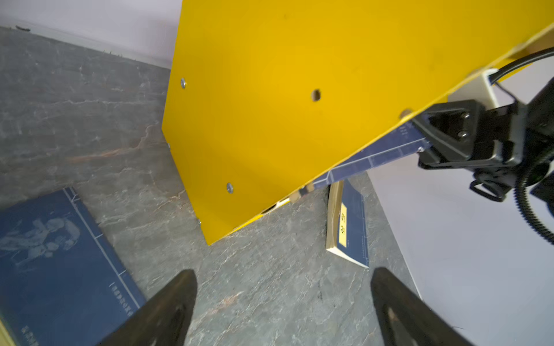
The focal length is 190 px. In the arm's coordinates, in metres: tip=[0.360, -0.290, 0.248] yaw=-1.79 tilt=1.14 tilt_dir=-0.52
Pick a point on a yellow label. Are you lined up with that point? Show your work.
Yellow label: pixel (343, 207)
Going straight down, the gripper lands at: (183, 299)
Gap right in the picture ≈ 0.318 m
Gap up in the picture ≈ 0.183 m
Picture right, in the arm's axes = (cos(yaw), sin(yaw)) = (cos(-1.79), sin(-1.79)) = (-0.217, -0.976)
Picture up, in the arm's axes = (-sin(yaw), cos(yaw)) = (0.976, -0.217)
Move = gap right × picture right + gap up × picture up = 0.318 × (-0.217, -0.976) + 0.183 × (0.976, -0.217) = (0.110, -0.350) m
Target = tip + move = (0.360, -0.290) + (0.110, -0.350) = (0.470, -0.640) m
Distance to move = √(0.110² + (-0.350)²) = 0.367 m
Lined up (within 0.02 m)? 0.367 ≥ 0.02, so no
